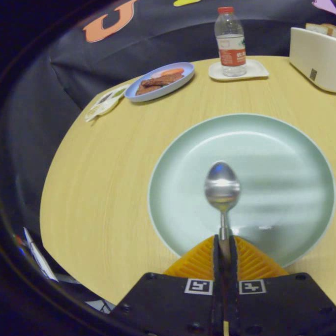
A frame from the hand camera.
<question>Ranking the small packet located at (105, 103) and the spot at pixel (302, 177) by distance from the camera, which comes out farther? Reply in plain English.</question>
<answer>For the small packet located at (105, 103) versus the spot at pixel (302, 177), the deeper object is the small packet located at (105, 103).</answer>
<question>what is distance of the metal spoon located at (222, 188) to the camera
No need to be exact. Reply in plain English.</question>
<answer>The metal spoon located at (222, 188) appears at a camera distance of 158 millimetres.</answer>
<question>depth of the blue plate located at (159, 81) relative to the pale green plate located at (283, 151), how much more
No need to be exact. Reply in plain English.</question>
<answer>With the pale green plate located at (283, 151) set to zero depth, the blue plate located at (159, 81) sits at 195 millimetres.</answer>
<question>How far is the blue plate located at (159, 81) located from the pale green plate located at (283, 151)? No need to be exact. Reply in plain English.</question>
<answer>The Euclidean distance from the blue plate located at (159, 81) to the pale green plate located at (283, 151) measures 346 millimetres.</answer>
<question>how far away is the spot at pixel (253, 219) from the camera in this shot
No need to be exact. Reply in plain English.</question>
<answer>Relative to the camera, the spot at pixel (253, 219) sits at a depth of 136 millimetres.</answer>
